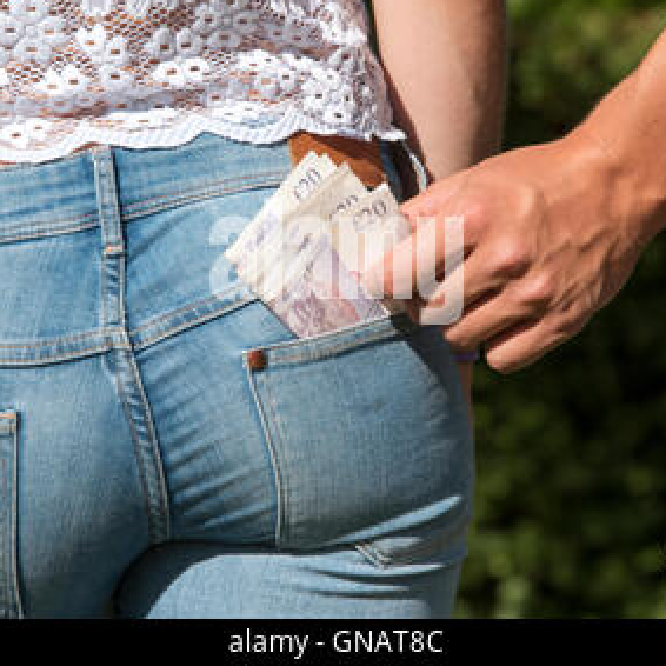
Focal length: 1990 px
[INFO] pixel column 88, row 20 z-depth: 112.5 cm
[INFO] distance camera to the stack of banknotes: 116.5 cm
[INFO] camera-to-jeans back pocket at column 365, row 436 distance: 115.0 cm
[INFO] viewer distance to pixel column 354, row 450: 114.8 cm
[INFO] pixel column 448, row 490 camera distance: 120.4 cm
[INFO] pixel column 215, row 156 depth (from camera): 115.0 cm
